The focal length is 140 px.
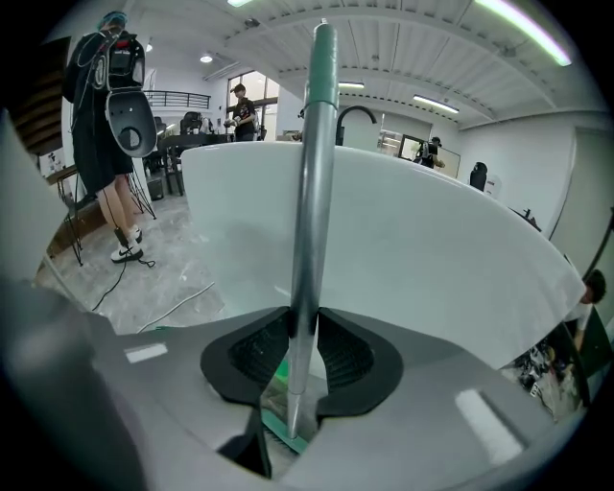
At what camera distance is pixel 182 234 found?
2.945 ft

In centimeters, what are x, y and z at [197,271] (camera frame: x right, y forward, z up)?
(-57.7, 64.5, -14.5)

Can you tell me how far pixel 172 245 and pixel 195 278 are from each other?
1.457 feet

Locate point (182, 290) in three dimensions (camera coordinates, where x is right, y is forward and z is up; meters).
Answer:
(-0.588, 0.543, -0.216)

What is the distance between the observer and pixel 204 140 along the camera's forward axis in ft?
4.978

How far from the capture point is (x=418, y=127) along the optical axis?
3162 millimetres

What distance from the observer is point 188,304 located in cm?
49.4

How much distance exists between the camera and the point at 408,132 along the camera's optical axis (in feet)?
11.126

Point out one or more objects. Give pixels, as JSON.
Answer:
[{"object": "basin", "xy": [431, 259]}, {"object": "broom handle", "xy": [314, 182]}]

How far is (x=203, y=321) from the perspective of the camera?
17.83 inches

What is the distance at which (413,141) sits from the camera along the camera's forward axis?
344.9 cm

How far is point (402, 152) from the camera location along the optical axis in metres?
3.789
